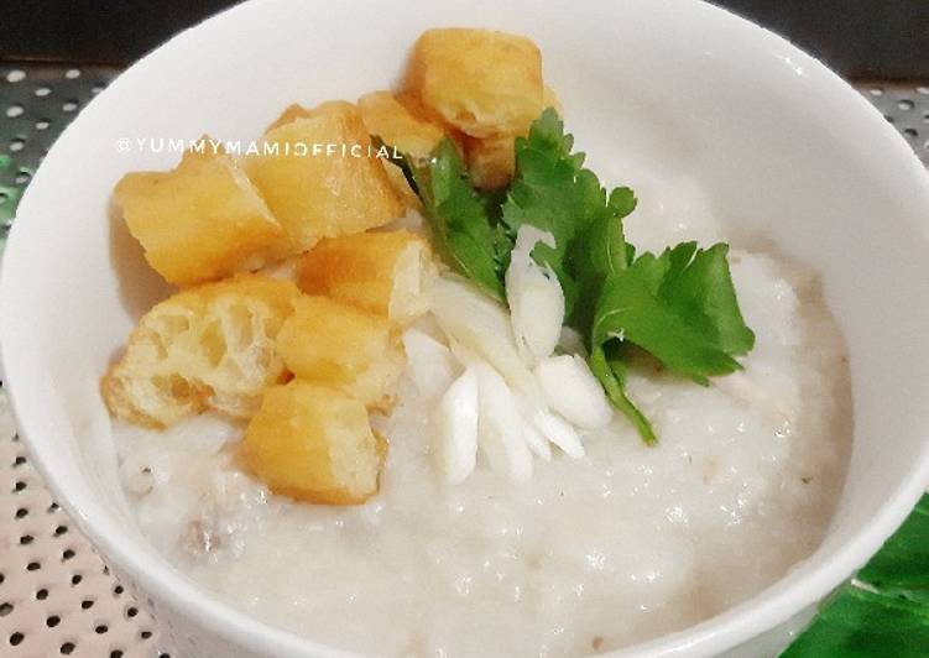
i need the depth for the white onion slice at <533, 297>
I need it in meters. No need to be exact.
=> about 0.25m
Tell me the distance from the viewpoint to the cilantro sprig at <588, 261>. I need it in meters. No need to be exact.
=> about 0.26m
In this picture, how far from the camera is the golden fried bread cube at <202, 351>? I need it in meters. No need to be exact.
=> about 0.24m
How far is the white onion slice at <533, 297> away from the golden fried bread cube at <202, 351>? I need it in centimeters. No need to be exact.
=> about 5cm
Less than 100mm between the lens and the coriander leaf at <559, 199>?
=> no
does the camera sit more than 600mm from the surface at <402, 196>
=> no
